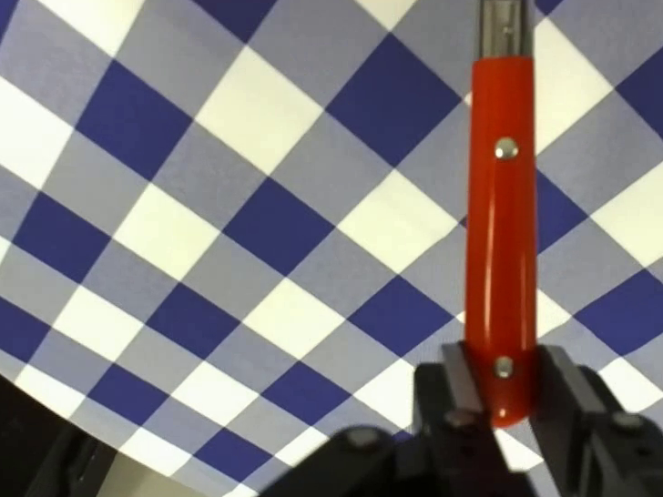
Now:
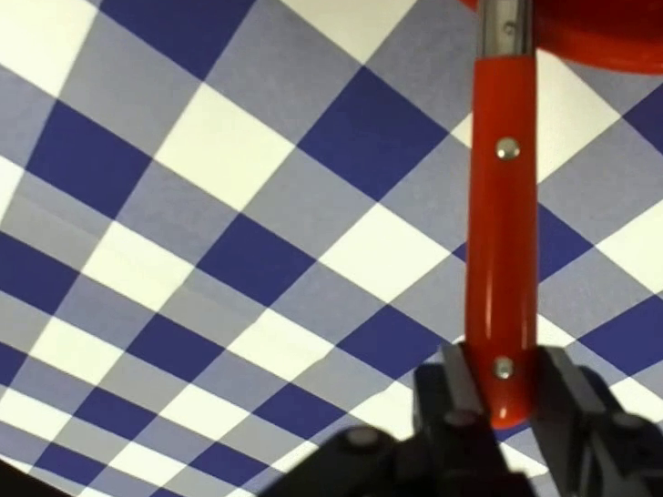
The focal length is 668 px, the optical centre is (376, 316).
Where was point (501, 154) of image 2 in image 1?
moved
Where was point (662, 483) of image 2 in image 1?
on the gripper
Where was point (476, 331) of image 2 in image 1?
moved
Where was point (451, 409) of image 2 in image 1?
on the gripper
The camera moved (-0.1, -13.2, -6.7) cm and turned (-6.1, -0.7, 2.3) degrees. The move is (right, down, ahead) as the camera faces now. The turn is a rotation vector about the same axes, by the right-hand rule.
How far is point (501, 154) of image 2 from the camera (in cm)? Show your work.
Same point in image 1: it moved, so can't triangulate
Estimated depth ~ 15.5 cm
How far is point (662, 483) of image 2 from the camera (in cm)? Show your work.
Same point in image 1: it moves with the camera, so can't triangulate
Estimated depth ~ 10.3 cm
